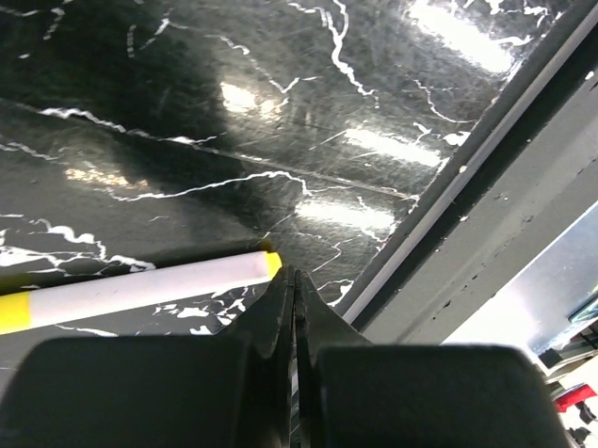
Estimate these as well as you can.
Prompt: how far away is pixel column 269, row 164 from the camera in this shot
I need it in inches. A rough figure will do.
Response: Measured from the camera, pixel column 269, row 164 is 5 inches away.

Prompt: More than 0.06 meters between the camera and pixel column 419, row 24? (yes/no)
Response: Yes.

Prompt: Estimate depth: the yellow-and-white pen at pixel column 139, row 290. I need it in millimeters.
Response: The yellow-and-white pen at pixel column 139, row 290 has a depth from the camera of 139 millimeters.

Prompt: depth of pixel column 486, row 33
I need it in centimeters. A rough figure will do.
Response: The camera is separated from pixel column 486, row 33 by 13 centimeters.

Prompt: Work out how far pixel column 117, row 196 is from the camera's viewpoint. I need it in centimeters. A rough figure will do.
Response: The distance between the lens and pixel column 117, row 196 is 12 centimeters.

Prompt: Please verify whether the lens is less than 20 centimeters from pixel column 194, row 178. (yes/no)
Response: Yes.

